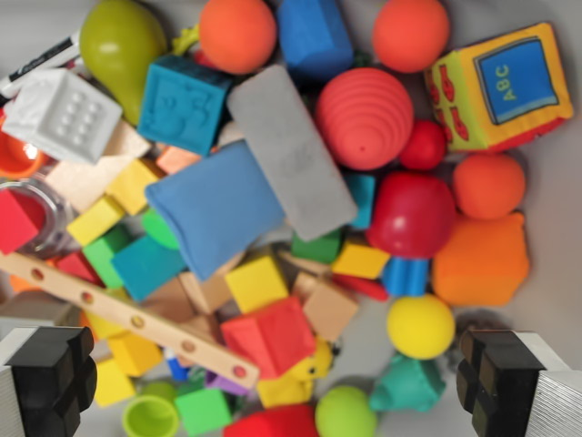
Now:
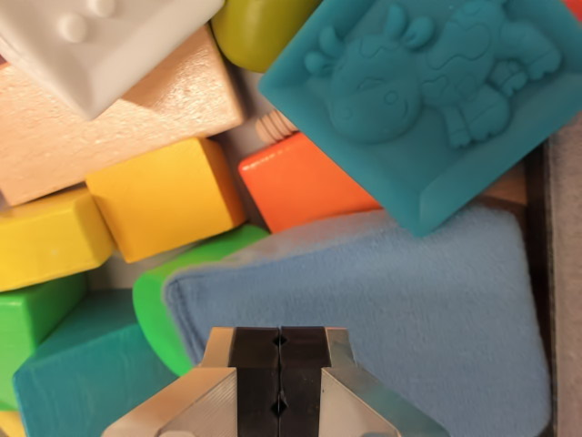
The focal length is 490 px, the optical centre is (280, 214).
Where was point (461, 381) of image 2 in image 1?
[246, 199]
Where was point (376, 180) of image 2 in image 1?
[184, 146]
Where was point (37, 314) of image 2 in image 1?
[107, 246]
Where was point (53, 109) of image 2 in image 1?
[83, 169]
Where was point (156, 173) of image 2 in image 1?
[127, 177]
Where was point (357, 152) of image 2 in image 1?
[174, 140]
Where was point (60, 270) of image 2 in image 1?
[108, 224]
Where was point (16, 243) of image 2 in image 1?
[89, 219]
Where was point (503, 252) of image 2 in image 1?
[239, 152]
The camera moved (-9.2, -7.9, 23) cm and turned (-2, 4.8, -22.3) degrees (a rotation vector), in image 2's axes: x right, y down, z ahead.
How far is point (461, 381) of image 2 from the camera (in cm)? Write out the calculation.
In image 1: (246, 199)
Lens distortion: small
Corrected for the turn = (246, 199) rotated by (2, -4.8, 22.3) degrees = (217, 162)
Shift in x = 217 - 461 = -244 px
Pixels from centre = 217 - 280 = -63 px
Depth = (focal length * move right - pixels from centre * move ahead) / shift = (490 * (-9.2) - (-63) * 23) / (-244) = (-4508 - (-1449)) / (-244) = -3059 / (-244) = 12.5 cm
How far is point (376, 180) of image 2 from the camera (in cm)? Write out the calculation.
In image 1: (184, 146)
Lens distortion: small
Corrected for the turn = (184, 146) rotated by (2, -4.8, 22.3) degrees = (178, 87)
Shift in x = 178 - 376 = -198 px
Pixels from centre = 178 - 280 = -102 px
Depth = (focal length * move right - pixels from centre * move ahead) / shift = (490 * (-9.2) - (-102) * 23) / (-198) = (-4508 - (-2346)) / (-198) = -2162 / (-198) = 10.9 cm
